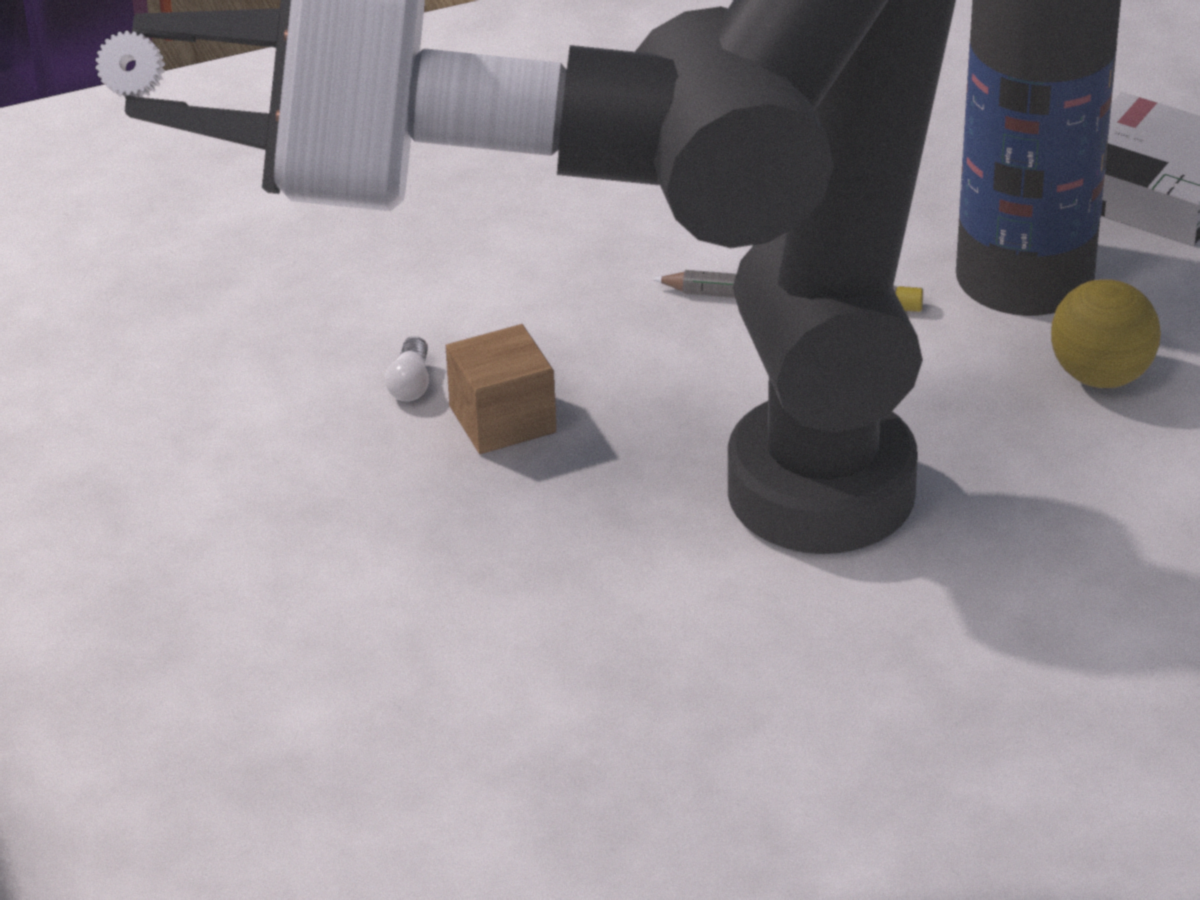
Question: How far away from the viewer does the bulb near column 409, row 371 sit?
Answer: Close to 1.69 m.

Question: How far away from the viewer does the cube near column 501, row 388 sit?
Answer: Close to 1.65 m.

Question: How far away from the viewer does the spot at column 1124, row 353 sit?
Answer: Close to 1.67 m.

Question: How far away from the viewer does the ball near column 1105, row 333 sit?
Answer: Close to 1.66 m.

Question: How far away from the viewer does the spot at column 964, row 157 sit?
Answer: Close to 1.72 m.

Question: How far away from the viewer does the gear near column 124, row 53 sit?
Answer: Close to 1.38 m.

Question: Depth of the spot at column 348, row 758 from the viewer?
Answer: The depth is 1.50 m.

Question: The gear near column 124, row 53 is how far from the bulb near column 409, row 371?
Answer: 0.35 m

